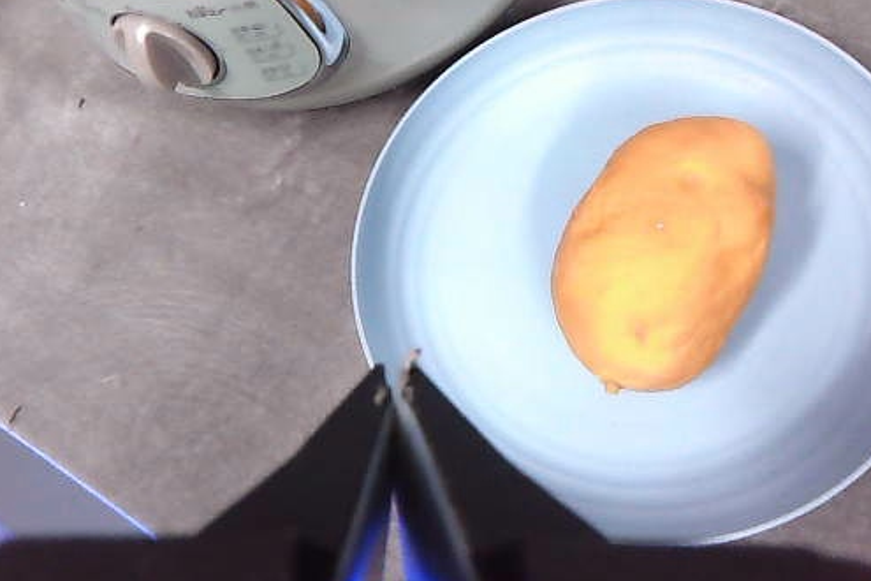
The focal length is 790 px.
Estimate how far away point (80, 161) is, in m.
0.403
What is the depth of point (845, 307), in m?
0.267
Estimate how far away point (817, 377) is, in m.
0.263
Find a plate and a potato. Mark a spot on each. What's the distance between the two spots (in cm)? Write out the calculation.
Plate: pixel (826, 367), depth ~ 26.3 cm
Potato: pixel (666, 242), depth ~ 23.8 cm
Gap in the image plane ~ 7.4 cm
Depth gap = 26.3 - 23.8 = 2.5 cm
Straight-line distance = sqrt(gap in the image plane**2 + depth gap**2) = sqrt(7.4**2 + 2.5**2) = 7.8 cm
